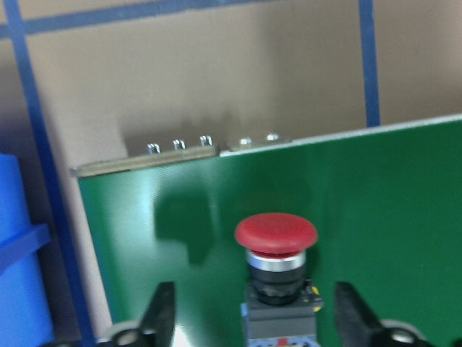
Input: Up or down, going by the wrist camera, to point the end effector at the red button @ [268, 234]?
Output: up
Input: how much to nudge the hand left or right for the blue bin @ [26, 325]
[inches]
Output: left: 6.1
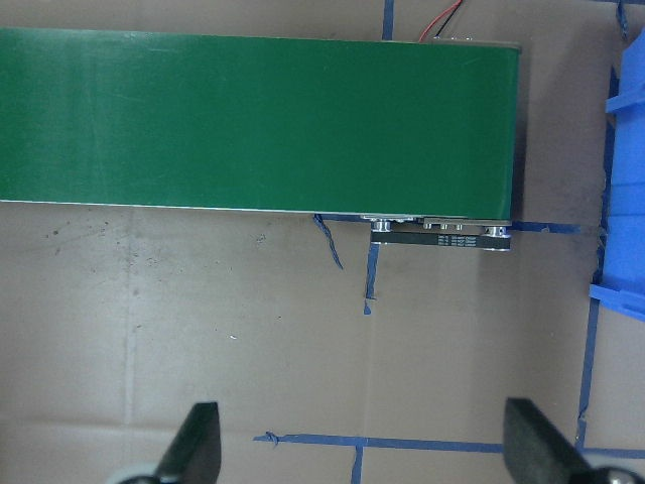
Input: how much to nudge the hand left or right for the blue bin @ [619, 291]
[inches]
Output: right: 10.5
